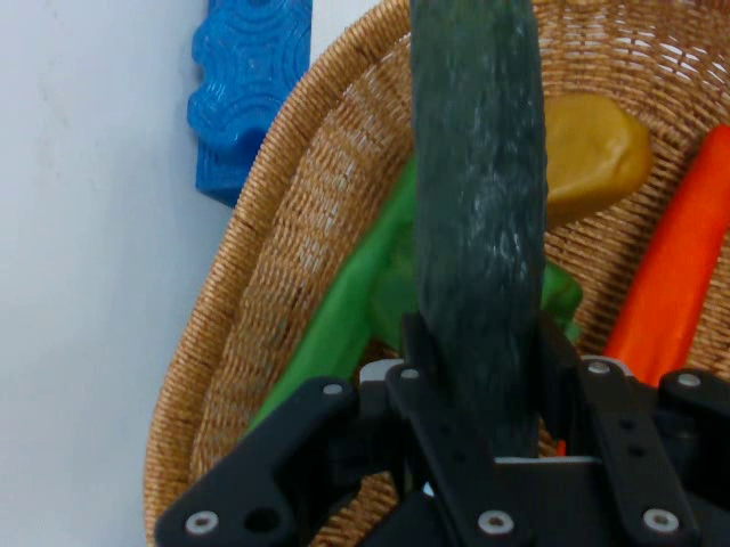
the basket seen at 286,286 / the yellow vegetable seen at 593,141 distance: 16.3cm
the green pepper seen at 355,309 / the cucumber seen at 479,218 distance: 16.3cm
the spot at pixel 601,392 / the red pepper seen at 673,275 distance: 17.6cm
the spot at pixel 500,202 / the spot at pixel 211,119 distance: 39.9cm
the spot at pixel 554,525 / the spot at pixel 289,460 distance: 4.6cm
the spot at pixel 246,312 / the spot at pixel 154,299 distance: 21.6cm
